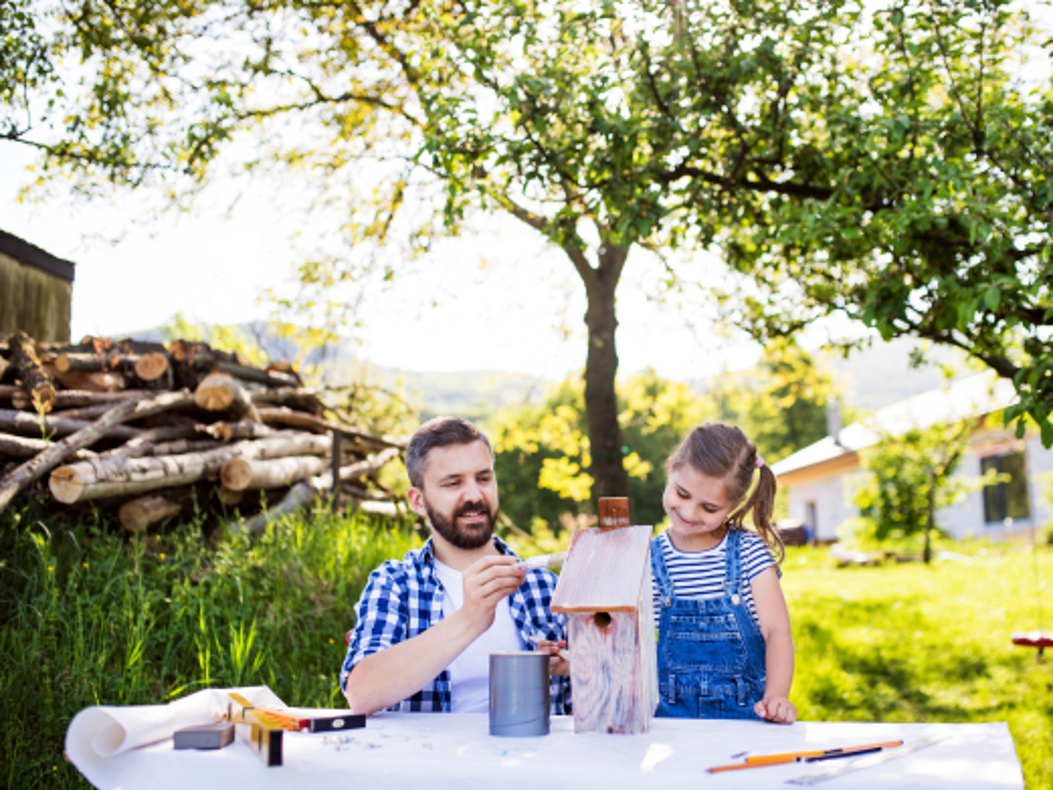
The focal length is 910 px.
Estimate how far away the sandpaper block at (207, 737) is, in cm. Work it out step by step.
Edges: (172, 741), (234, 732)
Real size ≈ 12.0 cm
Size in the image = √((234 − 172)² + (741 − 732)²) = 63 px
Distance from the camera = focal length × real size ÷ size in the image = 910 × 12.0 ÷ 63 = 173.3 cm
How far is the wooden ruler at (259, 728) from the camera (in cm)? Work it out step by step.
Edges: (229, 696), (282, 753)
Real size ≈ 14.6 cm
Size in the image = √((282 − 229)² + (753 − 696)²) = 78 px
Distance from the camera = focal length × real size ÷ size in the image = 910 × 14.6 ÷ 78 = 170.3 cm
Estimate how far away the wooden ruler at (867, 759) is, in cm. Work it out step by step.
Edges: (791, 784), (947, 736)
Real size ≈ 28.0 cm
Size in the image = √((947 − 791)² + (784 − 736)²) = 163 px
Distance from the camera = focal length × real size ÷ size in the image = 910 × 28.0 ÷ 163 = 156.3 cm
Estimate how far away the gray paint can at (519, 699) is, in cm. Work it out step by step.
Edges: (520, 650), (520, 736)
Real size ≈ 18.0 cm
Size in the image = 736 − 650 = 86 px
Distance from the camera = focal length × real size ÷ size in the image = 910 × 18.0 ÷ 86 = 190.5 cm
